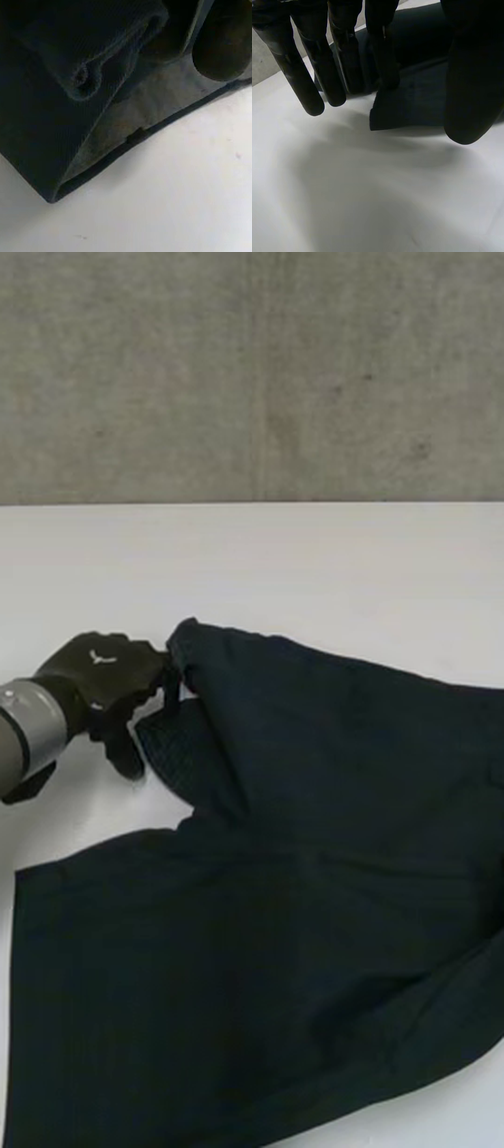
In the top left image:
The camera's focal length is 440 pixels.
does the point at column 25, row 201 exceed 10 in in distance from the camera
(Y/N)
N

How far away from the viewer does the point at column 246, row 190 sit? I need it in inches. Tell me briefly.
The depth is 8.1 in.

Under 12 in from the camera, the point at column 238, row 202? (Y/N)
Y

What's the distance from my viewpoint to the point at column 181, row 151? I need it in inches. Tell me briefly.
Roughly 7.7 in.

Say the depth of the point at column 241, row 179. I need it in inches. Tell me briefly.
Somewhere near 8.2 in.

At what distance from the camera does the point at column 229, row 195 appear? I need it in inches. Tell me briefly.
Roughly 7.9 in.

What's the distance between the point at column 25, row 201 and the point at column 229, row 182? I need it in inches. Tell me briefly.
About 3.7 in, straight-line.

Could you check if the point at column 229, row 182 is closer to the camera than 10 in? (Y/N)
Y

